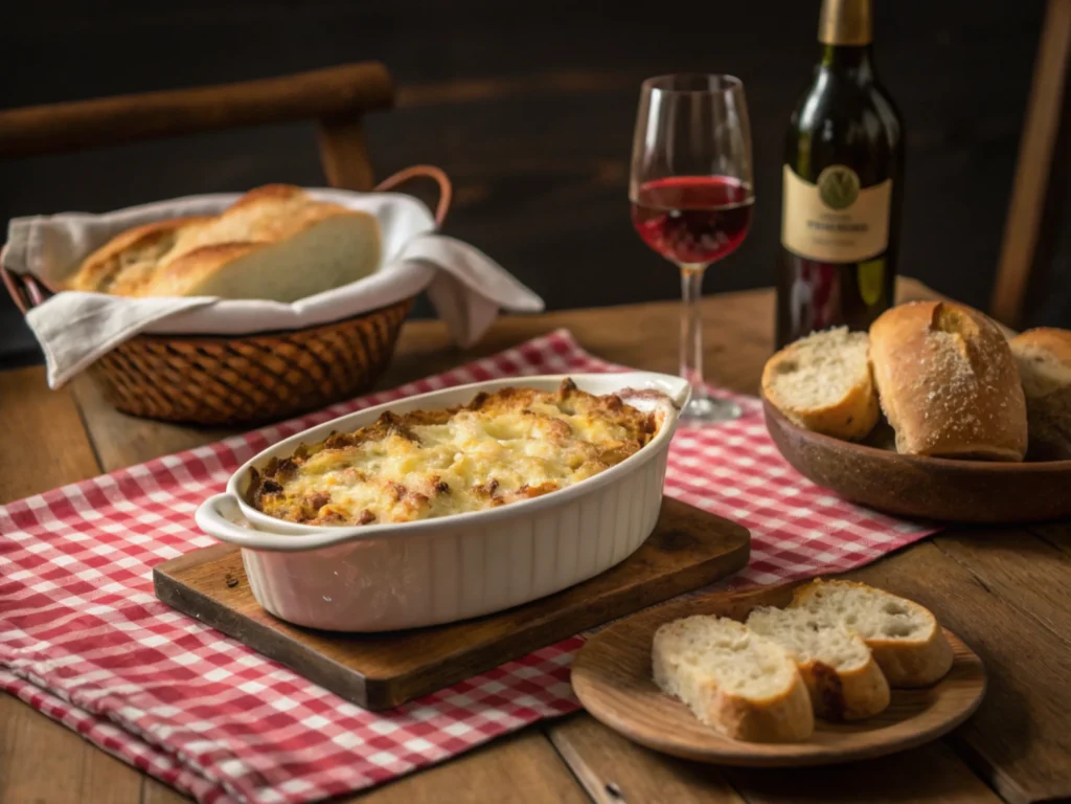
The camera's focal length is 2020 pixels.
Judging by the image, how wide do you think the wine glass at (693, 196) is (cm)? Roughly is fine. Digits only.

8

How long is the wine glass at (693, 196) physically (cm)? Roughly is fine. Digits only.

23

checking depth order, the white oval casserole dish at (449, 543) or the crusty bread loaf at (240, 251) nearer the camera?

white oval casserole dish

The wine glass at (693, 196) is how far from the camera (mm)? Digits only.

1325

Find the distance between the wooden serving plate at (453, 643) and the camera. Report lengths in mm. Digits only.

1023

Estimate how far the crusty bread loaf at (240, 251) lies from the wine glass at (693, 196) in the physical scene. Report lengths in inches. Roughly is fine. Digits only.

12

